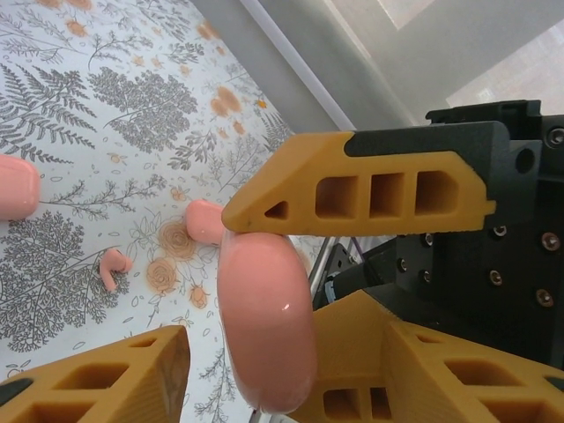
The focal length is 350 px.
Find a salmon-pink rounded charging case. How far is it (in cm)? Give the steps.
Position in the image: (263, 284)
Opposite edges: (220, 313), (308, 285)
Apparent span = sqrt((308 - 220)**2 + (313 - 285)**2) = 92 px
True span ~ 2.1 cm
Depth = focal length * true span / apparent span = 350 * 2.1 / 92 = 8.0 cm
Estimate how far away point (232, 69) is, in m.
0.58
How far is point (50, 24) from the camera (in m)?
0.34
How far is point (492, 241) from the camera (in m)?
0.11
